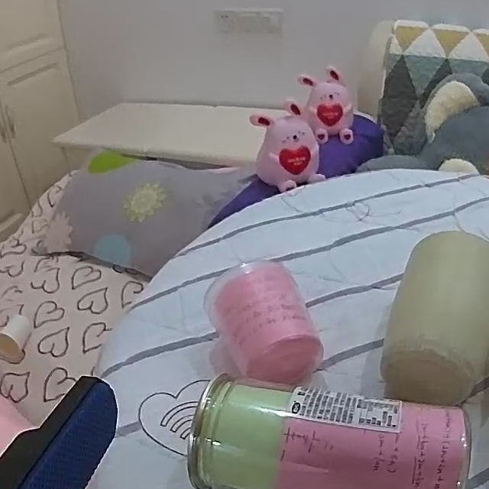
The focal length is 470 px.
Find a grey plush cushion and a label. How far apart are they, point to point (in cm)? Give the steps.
Grey plush cushion: pixel (128, 215), depth: about 113.4 cm
Label: pixel (319, 405), depth: about 21.9 cm
Gap across the image: about 48.5 cm
Depth gap = 113.4 - 21.9 = 91.5 cm
Total distance = sqrt(gap across the image^2 + depth gap^2) = sqrt(48.5^2 + 91.5^2) = 103.6 cm
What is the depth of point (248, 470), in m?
0.20
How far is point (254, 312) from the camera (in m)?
0.29
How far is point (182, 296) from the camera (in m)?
0.39
